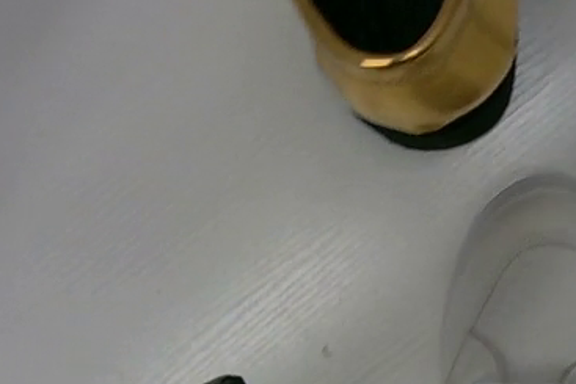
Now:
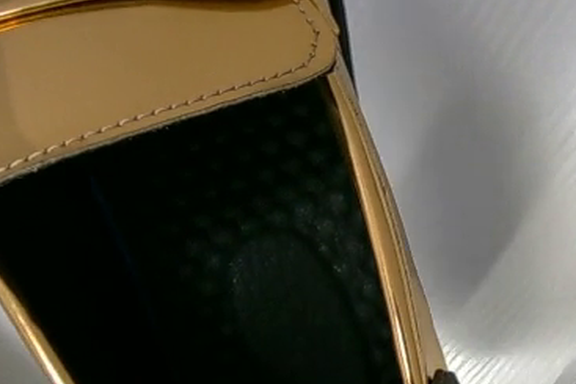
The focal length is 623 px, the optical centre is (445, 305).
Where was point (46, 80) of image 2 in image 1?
out of view
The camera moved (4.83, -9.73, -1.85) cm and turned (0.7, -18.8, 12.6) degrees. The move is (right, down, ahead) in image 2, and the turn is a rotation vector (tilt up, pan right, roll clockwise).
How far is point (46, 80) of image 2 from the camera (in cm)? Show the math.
Match in image 1: out of view, so can't triangulate
Depth by eye ≈ 10.3 cm
